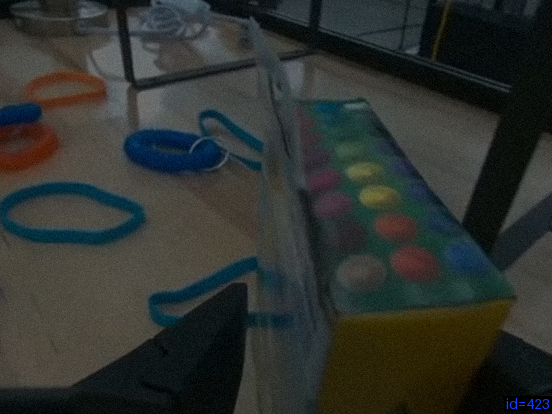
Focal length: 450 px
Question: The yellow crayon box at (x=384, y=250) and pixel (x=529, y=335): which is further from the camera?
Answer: pixel (x=529, y=335)

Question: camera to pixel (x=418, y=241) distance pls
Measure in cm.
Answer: 7 centimeters

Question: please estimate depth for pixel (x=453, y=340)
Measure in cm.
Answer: 6 centimeters

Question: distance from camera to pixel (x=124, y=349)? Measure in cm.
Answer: 16 centimeters

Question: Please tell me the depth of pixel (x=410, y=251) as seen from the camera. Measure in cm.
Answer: 7 centimeters

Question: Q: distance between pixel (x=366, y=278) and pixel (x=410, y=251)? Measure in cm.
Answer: 1 centimeter

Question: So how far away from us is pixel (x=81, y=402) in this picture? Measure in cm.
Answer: 4 centimeters

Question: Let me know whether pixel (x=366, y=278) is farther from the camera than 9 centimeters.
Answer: no

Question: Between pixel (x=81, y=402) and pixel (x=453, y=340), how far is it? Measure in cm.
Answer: 5 centimeters

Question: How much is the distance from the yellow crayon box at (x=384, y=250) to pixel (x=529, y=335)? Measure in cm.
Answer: 15 centimeters

